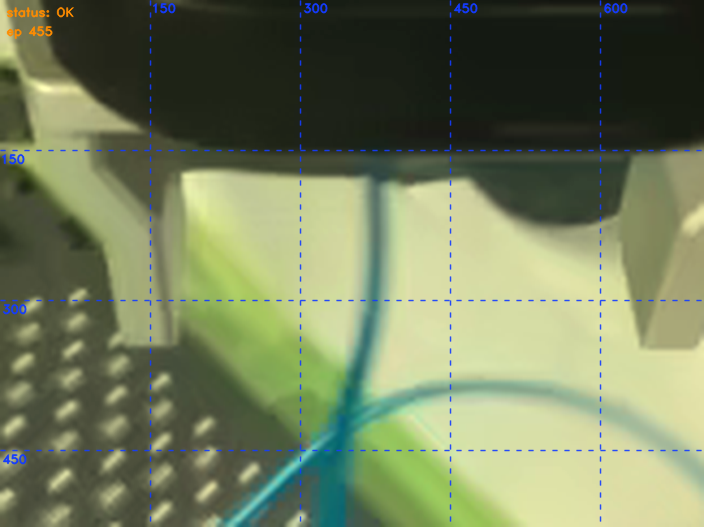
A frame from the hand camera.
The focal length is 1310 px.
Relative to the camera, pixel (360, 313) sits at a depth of 485 millimetres.
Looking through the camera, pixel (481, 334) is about 538 millimetres away.
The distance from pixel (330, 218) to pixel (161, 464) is 211 millimetres.
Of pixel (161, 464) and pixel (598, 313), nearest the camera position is pixel (161, 464).
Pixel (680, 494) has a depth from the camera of 517 millimetres.
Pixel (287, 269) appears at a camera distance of 491 millimetres.
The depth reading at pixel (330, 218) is 553 millimetres.
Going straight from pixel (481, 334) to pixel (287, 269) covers 94 millimetres.
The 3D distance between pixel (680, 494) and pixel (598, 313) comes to 130 millimetres.
